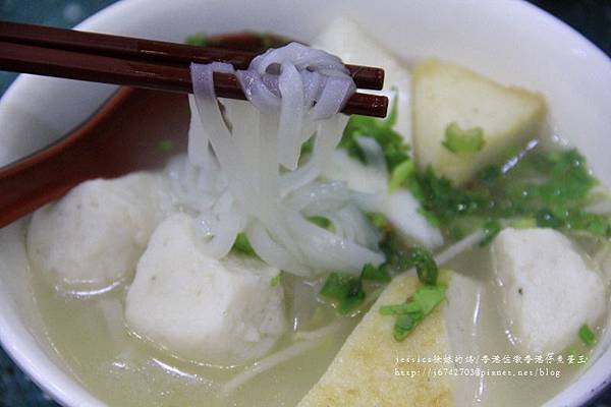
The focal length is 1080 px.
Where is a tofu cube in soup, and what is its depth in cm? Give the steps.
Position in the image: (203, 298)
Opposite edges: (137, 264), (276, 339)
Apparent span = √((276 - 137)² + (339 - 264)²) = 158 px
Real span ≈ 3.8 cm
Distance from the camera = focal length × real span / apparent span = 1080 × 3.8 / 158 = 26.0 cm
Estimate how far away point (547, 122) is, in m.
0.309
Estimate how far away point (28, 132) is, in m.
0.275
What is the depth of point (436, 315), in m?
0.258
